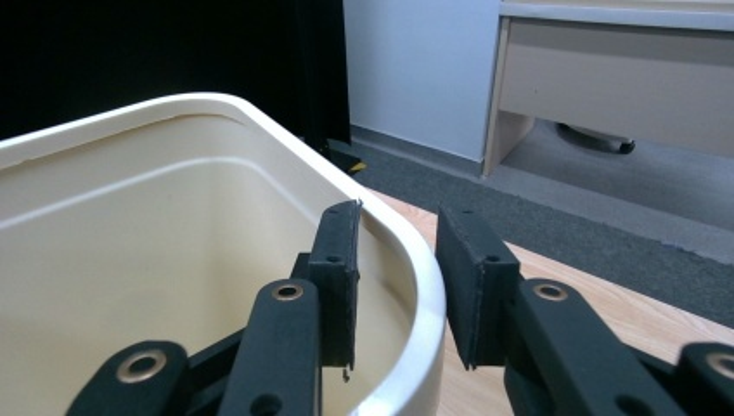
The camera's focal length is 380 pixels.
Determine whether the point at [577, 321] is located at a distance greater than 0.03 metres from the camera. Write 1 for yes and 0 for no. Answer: 1
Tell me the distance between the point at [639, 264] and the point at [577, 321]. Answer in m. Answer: 1.48 metres
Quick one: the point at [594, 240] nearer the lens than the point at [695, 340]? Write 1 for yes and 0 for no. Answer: 0
